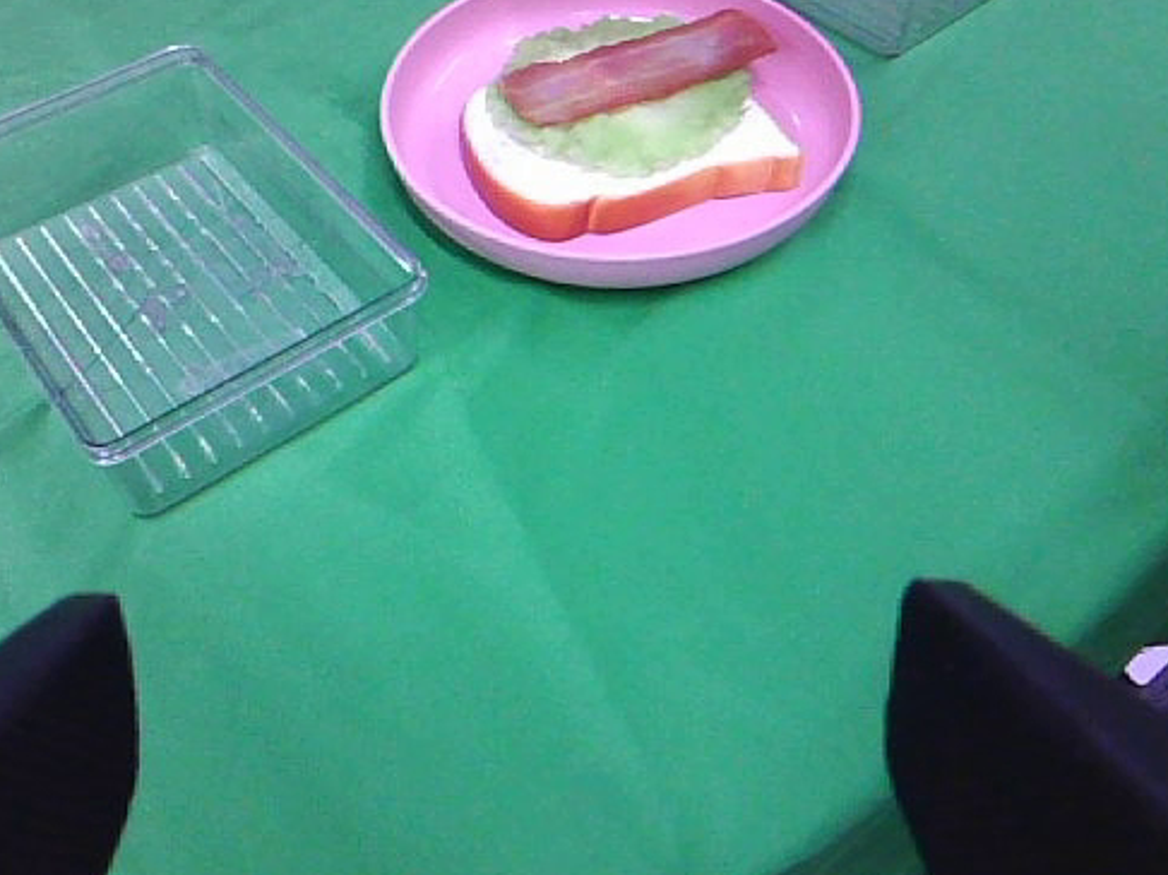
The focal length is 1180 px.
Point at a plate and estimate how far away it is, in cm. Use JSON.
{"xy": [460, 49], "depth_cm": 57.5}
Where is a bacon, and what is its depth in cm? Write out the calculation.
Location: (647, 68)
Edge pixels: (510, 105), (767, 33)
Apparent size = sqrt((767 - 510)^2 + (105 - 33)^2) = 267 px
True size: about 12.6 cm
Distance = focal length * true size / apparent size = 1180 * 12.6 / 267 = 55.7 cm
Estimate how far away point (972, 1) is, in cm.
60.6
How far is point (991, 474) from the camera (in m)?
0.428
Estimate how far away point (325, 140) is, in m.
0.561
